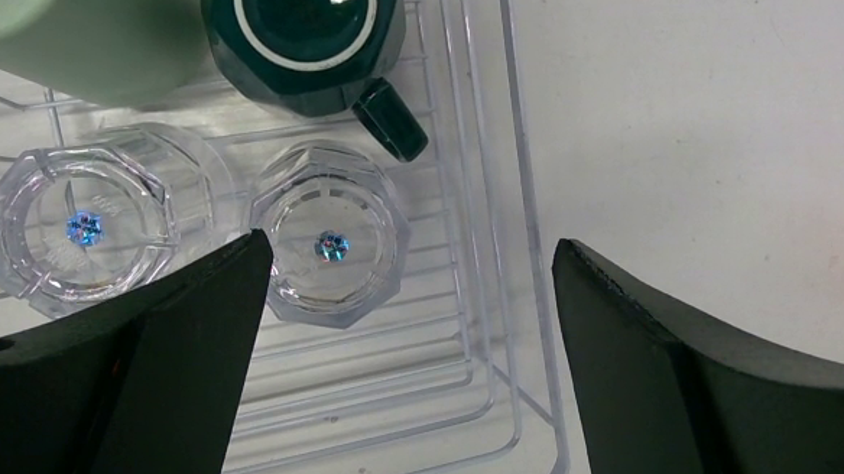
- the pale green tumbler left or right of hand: left
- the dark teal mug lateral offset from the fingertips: left 3.9 centimeters
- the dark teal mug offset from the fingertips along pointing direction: 8.3 centimeters
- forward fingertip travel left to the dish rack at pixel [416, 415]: 3.1 centimeters
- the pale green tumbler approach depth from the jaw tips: 6.8 centimeters
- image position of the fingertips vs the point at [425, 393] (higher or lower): higher
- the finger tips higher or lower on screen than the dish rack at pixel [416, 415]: higher
